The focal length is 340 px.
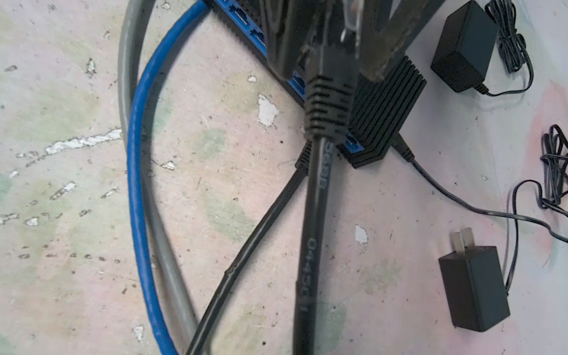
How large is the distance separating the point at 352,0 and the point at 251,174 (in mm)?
115

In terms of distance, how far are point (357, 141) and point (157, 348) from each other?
0.15m

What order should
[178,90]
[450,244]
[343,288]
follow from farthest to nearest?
[450,244]
[343,288]
[178,90]

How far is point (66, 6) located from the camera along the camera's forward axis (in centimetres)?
17.2

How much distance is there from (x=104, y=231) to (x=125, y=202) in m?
0.02

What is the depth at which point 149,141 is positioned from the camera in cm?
17.6

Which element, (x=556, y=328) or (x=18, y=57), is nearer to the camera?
(x=18, y=57)

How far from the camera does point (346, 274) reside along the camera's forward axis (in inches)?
8.22

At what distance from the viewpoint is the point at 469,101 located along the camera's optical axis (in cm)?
28.2

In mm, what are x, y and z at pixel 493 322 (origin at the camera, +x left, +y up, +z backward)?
(-147, -95, -221)

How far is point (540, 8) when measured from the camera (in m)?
0.35

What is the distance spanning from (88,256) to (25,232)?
0.03m

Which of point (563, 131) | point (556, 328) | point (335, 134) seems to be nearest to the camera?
point (335, 134)

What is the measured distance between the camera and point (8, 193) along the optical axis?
0.15 m

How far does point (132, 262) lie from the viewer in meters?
0.16

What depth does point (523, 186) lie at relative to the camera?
11.77 inches

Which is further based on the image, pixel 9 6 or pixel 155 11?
pixel 155 11

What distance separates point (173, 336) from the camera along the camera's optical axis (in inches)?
6.47

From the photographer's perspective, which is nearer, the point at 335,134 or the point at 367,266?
the point at 335,134

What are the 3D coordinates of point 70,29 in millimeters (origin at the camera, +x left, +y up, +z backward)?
(100, 64, -171)

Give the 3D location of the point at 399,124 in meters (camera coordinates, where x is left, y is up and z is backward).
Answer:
(-0.072, 0.029, -0.208)

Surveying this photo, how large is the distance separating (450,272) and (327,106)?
0.20 metres

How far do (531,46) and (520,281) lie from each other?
0.709ft
